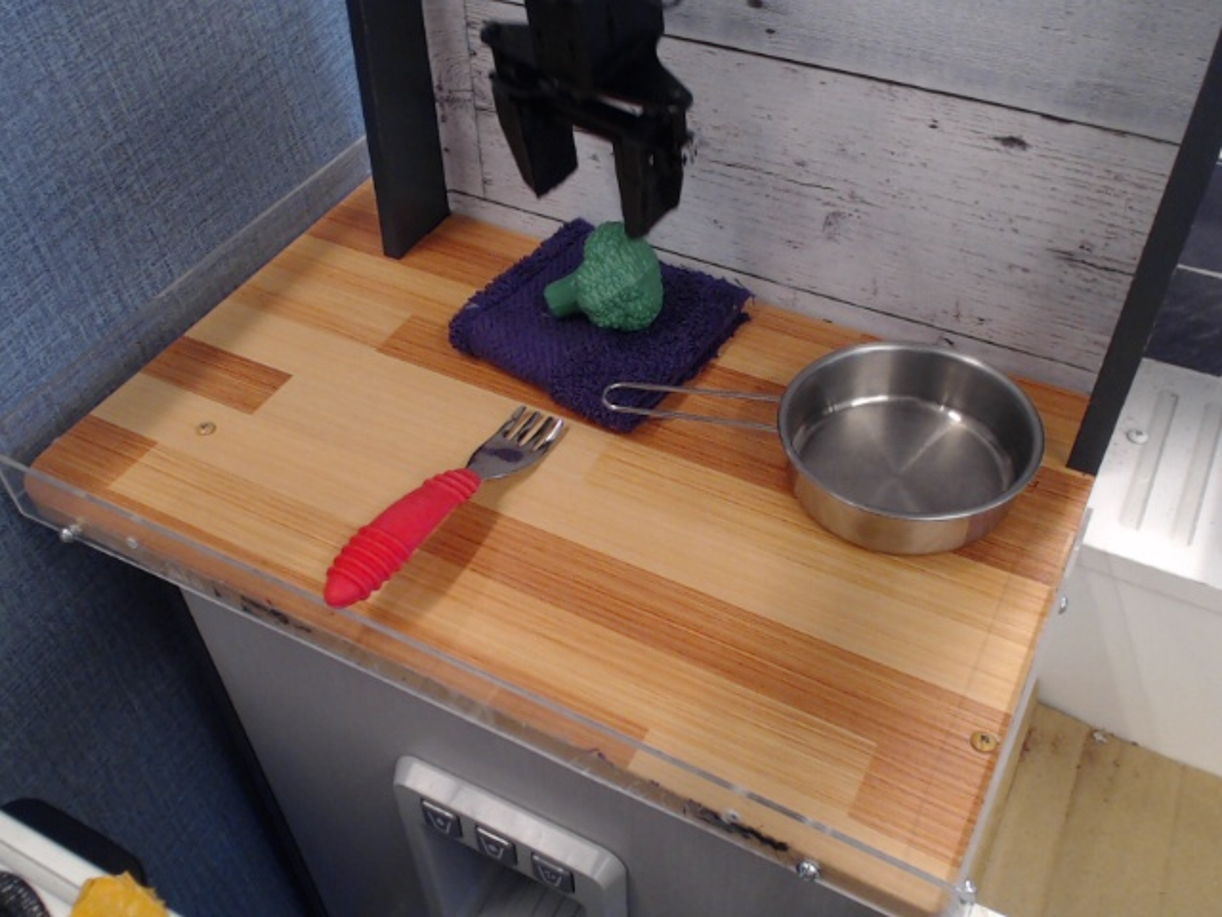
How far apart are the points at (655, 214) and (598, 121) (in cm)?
4.4
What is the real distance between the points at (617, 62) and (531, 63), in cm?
3.4
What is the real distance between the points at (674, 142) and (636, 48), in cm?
4.2
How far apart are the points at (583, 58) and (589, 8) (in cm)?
1.8
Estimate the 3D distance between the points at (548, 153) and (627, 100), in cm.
7.6
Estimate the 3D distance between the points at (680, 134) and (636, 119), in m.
0.02
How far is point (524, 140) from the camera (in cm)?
47.8
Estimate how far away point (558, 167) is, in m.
0.50
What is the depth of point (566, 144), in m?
0.50
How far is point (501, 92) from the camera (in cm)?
46.6
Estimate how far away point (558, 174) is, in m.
0.50
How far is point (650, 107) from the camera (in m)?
0.42
